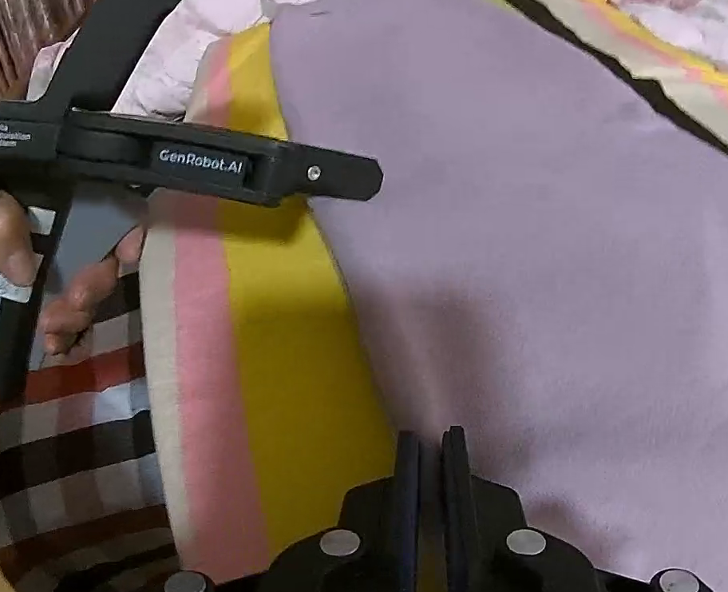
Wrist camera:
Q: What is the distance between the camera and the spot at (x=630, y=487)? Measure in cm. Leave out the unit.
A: 11.4
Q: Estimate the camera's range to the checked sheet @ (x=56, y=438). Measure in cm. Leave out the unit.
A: 33.9
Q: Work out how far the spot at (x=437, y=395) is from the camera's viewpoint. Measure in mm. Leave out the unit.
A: 138
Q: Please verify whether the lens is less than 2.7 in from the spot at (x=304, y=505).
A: No
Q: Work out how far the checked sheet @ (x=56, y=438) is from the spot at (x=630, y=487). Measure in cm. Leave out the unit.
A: 40.6
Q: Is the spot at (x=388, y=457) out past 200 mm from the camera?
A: No
